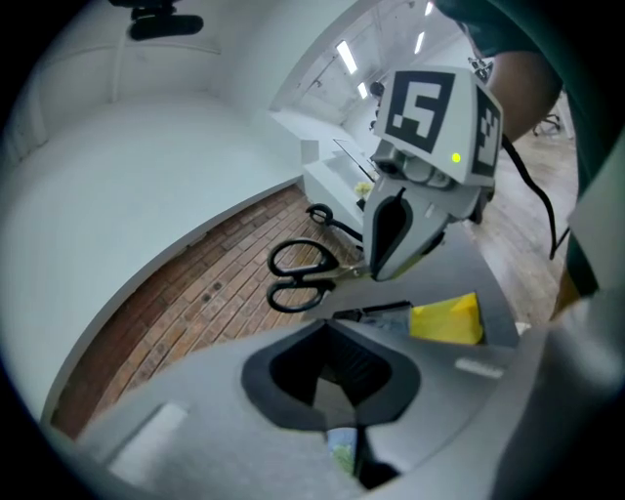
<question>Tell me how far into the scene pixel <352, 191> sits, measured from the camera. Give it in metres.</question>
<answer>1.630 m</answer>
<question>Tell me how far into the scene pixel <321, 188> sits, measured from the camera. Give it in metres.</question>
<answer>1.339 m</answer>
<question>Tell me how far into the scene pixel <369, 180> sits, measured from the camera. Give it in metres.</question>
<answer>2.533 m</answer>
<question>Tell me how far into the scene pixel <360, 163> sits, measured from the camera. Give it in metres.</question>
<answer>2.288 m</answer>
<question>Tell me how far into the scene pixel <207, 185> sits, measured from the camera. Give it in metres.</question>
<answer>0.649 m</answer>
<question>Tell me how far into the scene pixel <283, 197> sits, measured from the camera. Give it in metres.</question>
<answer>1.185 m</answer>
